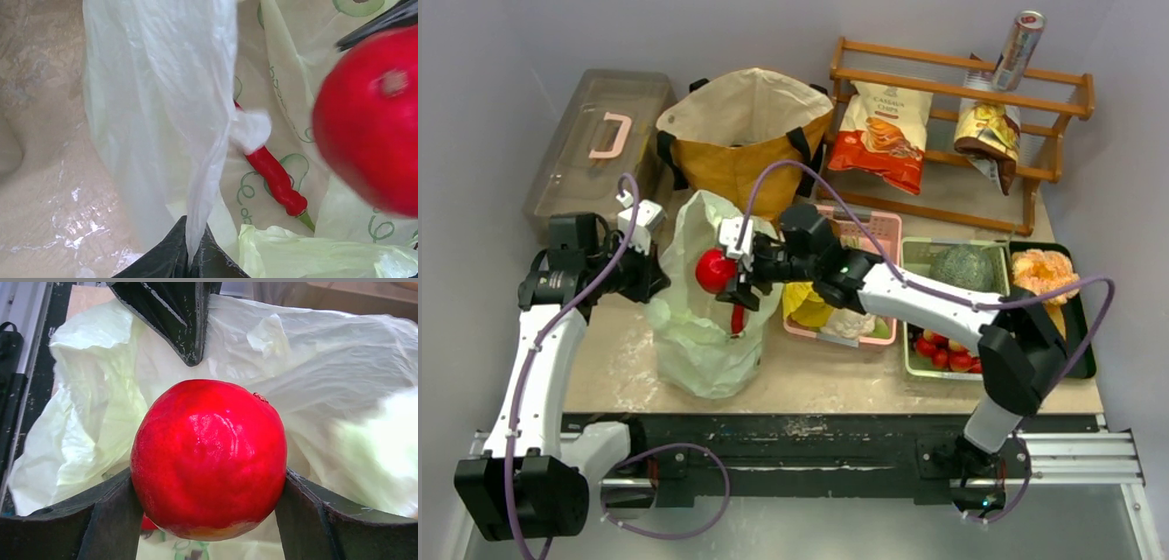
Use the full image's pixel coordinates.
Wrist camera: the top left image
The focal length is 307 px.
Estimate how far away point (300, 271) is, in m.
0.198
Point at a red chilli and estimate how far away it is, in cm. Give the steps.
Pixel: (271, 171)
Endpoints: (269, 187), (288, 174)
Apparent size = sqrt((288 - 269)**2 + (187 - 174)**2) = 23 px
True size ~ 2.4 cm
Distance from the camera = focal length * true size / apparent size = 307 * 2.4 / 23 = 32.0 cm
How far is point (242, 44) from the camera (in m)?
0.334
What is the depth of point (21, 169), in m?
0.296
